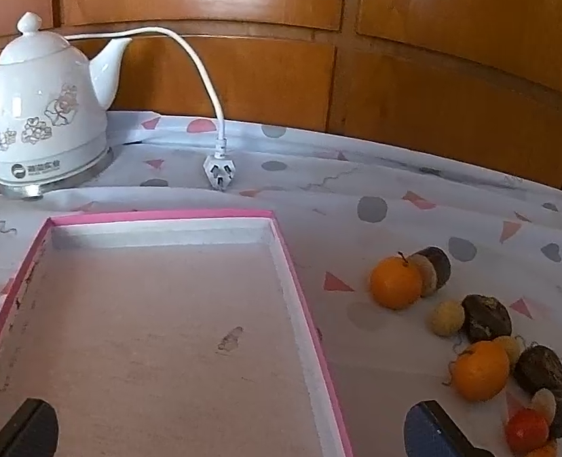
Input: At what distance from the camera does the surface at (41, 119) appear? Roughly is fine.
Output: 36cm
Input: the depth at the surface at (505, 284)? Roughly is fine.
Output: 36cm
Input: Could you estimate how far the surface at (439, 233) is from the camera? Roughly is fine.
Output: 40cm
Input: In this picture, how far from the camera is the surface at (427, 385)? Roughly is fine.
Output: 25cm
Input: Along the camera's depth axis, how much farther is the surface at (328, 132) than the surface at (250, 403)? Roughly is fine.
Output: 33cm
